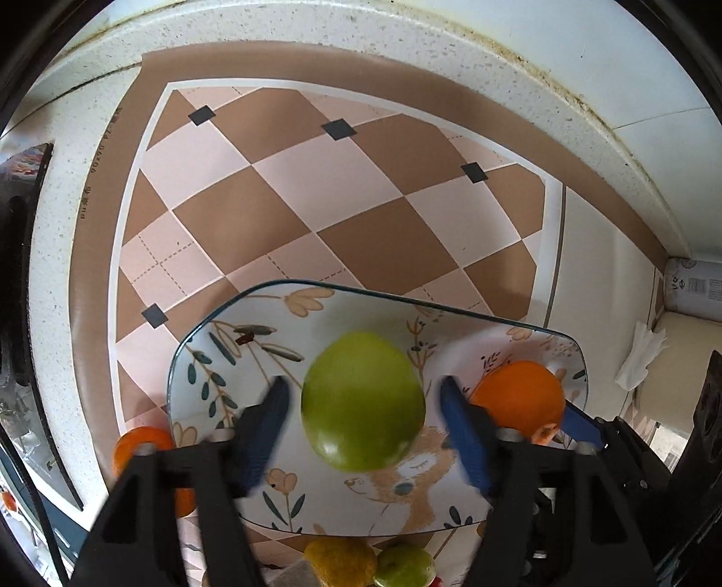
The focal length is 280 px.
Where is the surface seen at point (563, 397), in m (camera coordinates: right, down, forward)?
(0.111, 0.050, 0.118)

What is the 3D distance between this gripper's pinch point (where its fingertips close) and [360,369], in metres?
0.033

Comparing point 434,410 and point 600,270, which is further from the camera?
point 600,270

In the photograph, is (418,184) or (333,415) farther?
(418,184)

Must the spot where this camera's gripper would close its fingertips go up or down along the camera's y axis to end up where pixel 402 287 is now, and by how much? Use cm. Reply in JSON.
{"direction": "up", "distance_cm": 4.5}

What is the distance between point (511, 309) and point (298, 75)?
7.65 inches

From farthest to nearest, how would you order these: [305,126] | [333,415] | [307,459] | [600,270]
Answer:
1. [600,270]
2. [307,459]
3. [305,126]
4. [333,415]

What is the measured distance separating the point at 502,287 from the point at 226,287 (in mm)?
158

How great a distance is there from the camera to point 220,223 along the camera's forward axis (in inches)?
4.89

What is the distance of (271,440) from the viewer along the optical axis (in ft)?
0.284

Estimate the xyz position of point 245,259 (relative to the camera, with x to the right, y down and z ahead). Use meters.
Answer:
(-0.060, -0.024, 0.129)

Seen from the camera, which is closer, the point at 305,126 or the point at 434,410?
the point at 305,126

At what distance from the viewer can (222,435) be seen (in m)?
0.074

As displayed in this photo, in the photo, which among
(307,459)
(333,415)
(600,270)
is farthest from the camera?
(600,270)

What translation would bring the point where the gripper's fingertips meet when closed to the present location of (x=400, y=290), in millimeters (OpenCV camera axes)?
(20, -44, 15)

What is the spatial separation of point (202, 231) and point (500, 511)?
164 mm

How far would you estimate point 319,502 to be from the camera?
14.4 cm

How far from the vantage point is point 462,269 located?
0.149 meters

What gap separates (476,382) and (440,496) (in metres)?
0.094

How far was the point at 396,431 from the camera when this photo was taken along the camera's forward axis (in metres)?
0.097

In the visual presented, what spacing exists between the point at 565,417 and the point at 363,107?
0.220 metres

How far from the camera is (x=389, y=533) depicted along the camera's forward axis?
5.54 inches

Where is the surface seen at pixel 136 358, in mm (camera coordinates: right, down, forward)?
(-138, 31, 125)

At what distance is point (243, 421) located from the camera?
0.082m

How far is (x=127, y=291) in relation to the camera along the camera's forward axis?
11.8 cm

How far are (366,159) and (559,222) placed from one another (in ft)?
0.471

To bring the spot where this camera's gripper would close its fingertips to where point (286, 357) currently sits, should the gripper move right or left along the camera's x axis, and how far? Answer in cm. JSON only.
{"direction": "left", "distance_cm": 3.8}
